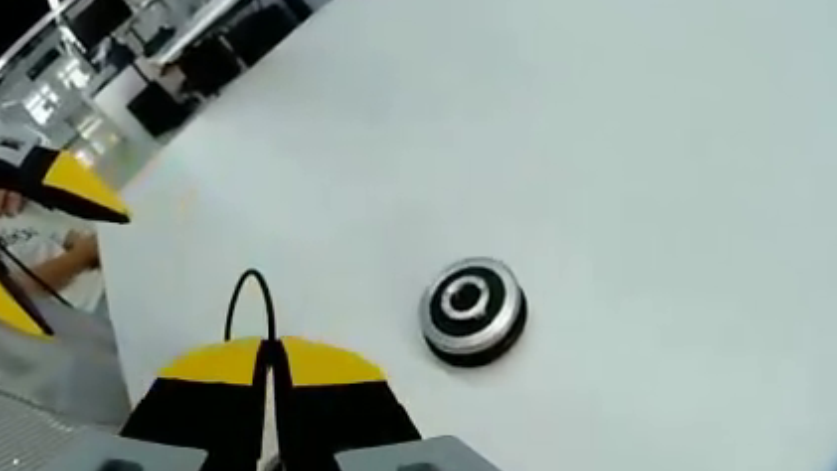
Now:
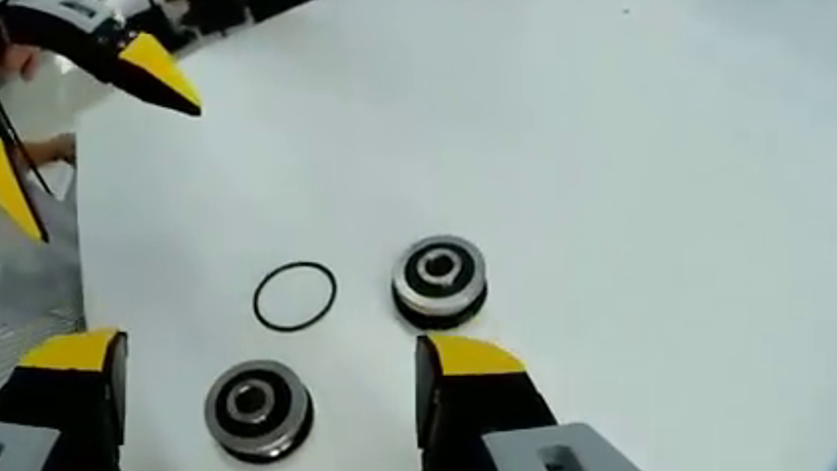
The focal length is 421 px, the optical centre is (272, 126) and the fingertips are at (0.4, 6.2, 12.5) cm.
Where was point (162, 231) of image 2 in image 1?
[191, 320]
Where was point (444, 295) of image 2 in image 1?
[477, 329]
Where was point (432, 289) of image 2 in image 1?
[462, 325]
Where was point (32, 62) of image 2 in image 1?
[10, 199]
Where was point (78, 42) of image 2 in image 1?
[14, 177]
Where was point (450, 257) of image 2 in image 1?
[475, 284]
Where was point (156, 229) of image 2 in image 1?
[185, 319]
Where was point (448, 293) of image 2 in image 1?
[481, 325]
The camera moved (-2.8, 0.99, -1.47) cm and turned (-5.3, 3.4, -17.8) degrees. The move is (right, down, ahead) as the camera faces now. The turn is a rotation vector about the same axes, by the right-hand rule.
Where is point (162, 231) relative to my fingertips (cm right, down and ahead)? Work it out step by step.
In image 1: (191, 320)
Lens distortion: too large to triangulate
Estimated depth ≈ 27.9 cm
Right of the camera ≈ -7.7 cm
Down from the camera ≈ 7.3 cm
From the fingertips = (right, down, depth) - fingertips = (-7.7, 7.3, 27.9) - (0.4, 6.2, 12.5) = (-8.1, 1.1, 15.4) cm
Would closing now pinch that exact spot? no
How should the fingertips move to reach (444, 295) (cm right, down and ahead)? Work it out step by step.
In image 1: (477, 329)
Lens distortion: noticeable, but triangulation still works here
Corrected for the turn = (477, 329) rotated by (5.3, -3.4, 17.8) degrees = (378, 325)
Parallax in x = 378 - 444 = -66 px
Pixels from centre = 378 - 272 = 106 px
Depth = (focal length × move right - pixels from centre × move ahead) / parallax = (421 × (-2.8) - 106 × (-1.47)) / (-66) = (-1178.8 - (-155.82)) / (-66) = -1022.98 / (-66) = 15.5 cm
Right of the camera ≈ 7.1 cm
Down from the camera ≈ 7.0 cm
From the fingertips = (right, down, depth) - fingertips = (7.1, 7.0, 15.5) - (0.4, 6.2, 12.5) = (6.7, 0.8, 3.0) cm
Would closing now pinch that exact spot? no
